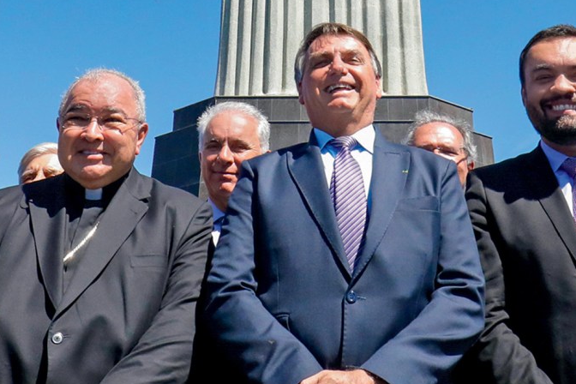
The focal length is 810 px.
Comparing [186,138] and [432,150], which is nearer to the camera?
[432,150]

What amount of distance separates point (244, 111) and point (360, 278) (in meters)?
2.40

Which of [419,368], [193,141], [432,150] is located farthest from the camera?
[193,141]

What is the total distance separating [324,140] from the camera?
3718 millimetres

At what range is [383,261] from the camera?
3.18 m

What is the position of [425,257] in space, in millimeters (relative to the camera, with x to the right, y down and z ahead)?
(556, 265, 3238)

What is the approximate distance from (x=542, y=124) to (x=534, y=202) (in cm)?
44

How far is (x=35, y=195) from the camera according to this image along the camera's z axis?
3.83 metres

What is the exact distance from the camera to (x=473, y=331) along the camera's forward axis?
3113 millimetres

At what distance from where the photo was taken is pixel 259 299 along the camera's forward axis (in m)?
3.23

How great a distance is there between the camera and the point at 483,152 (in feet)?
34.3

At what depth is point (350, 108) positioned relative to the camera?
3.65 metres

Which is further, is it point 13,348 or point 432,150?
point 432,150

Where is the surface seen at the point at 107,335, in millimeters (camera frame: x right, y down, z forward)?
(-726, 579, 3290)

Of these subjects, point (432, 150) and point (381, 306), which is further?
point (432, 150)

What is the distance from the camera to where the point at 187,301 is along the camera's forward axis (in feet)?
11.2

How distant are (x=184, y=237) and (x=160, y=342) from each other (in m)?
0.56

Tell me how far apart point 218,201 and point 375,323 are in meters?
2.28

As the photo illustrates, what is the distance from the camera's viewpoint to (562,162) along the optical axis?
3769mm

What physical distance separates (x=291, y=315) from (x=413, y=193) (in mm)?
753

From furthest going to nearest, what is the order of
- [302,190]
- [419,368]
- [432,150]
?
[432,150] → [302,190] → [419,368]

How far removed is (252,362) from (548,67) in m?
2.02

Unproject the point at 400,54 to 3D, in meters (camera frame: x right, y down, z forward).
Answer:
(1.60, -1.95, 11.49)
